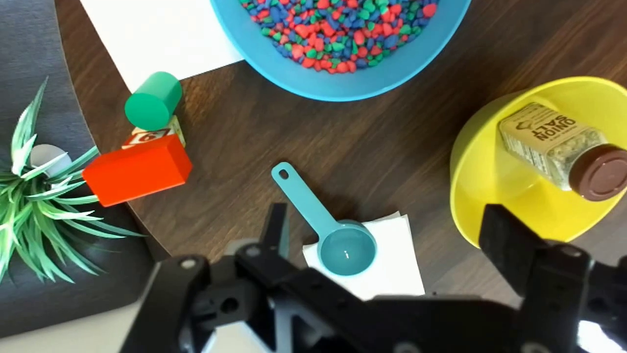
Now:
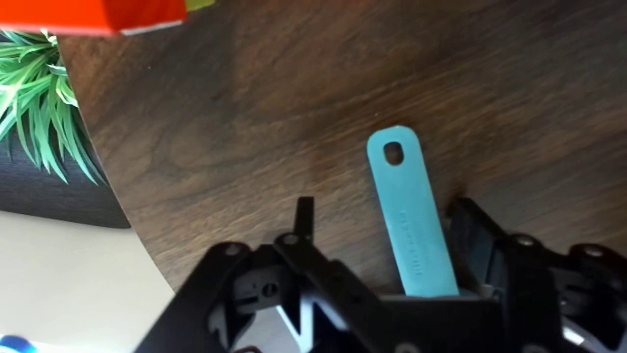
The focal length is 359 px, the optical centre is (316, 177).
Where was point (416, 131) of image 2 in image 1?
[289, 162]
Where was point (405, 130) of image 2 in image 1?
[284, 163]
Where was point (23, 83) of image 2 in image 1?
[14, 217]
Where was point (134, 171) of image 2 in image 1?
[169, 230]
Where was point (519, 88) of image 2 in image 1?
[319, 131]
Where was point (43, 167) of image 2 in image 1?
[46, 279]
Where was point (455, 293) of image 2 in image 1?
[334, 221]
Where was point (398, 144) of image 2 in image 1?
[284, 170]
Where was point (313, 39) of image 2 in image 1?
[231, 143]
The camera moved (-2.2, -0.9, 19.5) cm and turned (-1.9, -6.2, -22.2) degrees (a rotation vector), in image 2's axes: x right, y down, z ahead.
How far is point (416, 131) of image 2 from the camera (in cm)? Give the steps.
Same point in image 1: (289, 162)
Lens distortion: small
Corrected for the turn = (289, 162) rotated by (1.9, 6.2, 22.2) degrees = (337, 149)
Parallax in x = 337 - 416 = -79 px
Pixels from centre = 337 - 316 = 21 px
Depth = (focal length * move right - pixels from centre * move ahead) / parallax = (359 * (-2.2) - 21 * 19.5) / (-79) = (-789.8 - 409.5) / (-79) = -1199.3 / (-79) = 15.2 cm
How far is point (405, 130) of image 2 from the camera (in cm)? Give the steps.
Same point in image 1: (284, 163)
Lens distortion: small
Corrected for the turn = (284, 163) rotated by (1.9, 6.2, 22.2) degrees = (332, 148)
Parallax in x = 332 - 405 = -73 px
Pixels from centre = 332 - 316 = 16 px
Depth = (focal length * move right - pixels from centre * move ahead) / parallax = (359 * (-2.2) - 16 * 19.5) / (-73) = (-789.8 - 312) / (-73) = -1101.8 / (-73) = 15.1 cm
